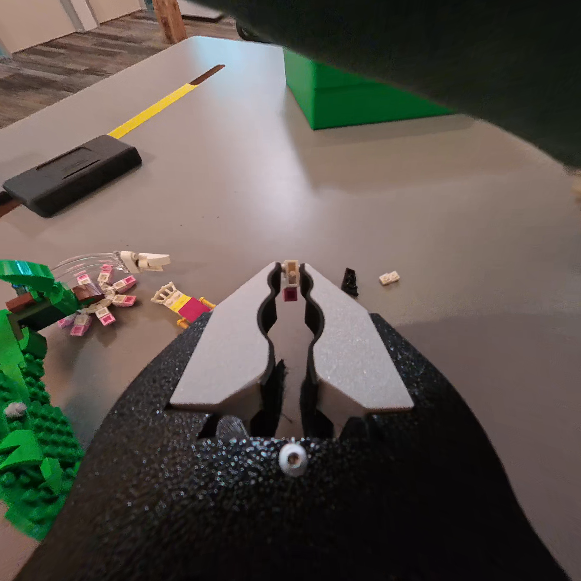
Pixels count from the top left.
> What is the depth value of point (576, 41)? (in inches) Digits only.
2.6
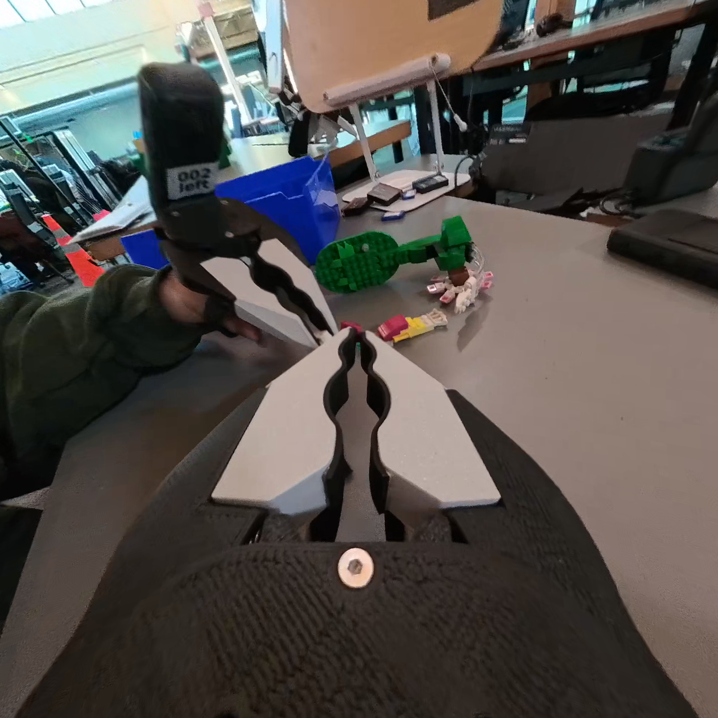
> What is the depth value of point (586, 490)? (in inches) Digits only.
6.1
